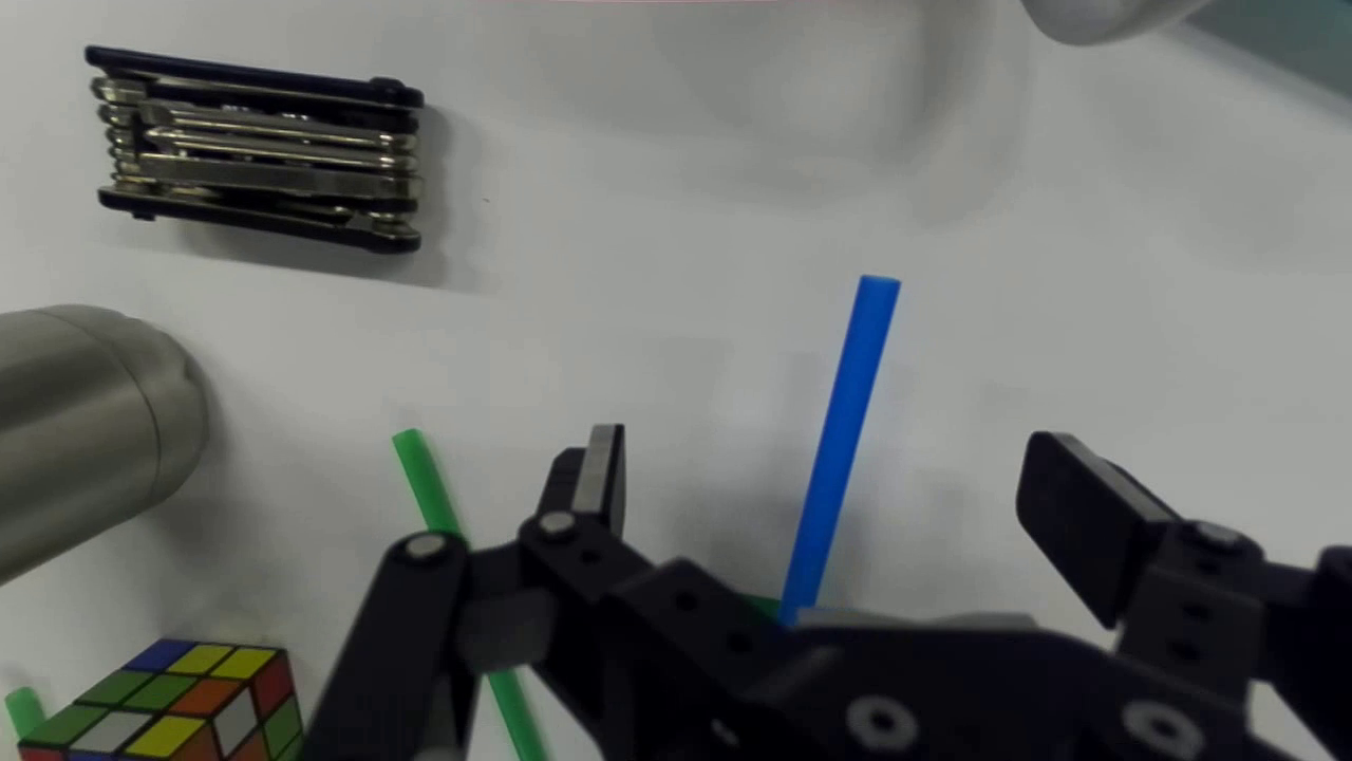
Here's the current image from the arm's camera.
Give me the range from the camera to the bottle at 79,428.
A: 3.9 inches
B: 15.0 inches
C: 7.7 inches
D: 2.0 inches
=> C
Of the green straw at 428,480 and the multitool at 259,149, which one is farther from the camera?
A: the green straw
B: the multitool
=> A
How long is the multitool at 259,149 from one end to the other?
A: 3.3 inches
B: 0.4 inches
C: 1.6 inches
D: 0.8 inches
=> A
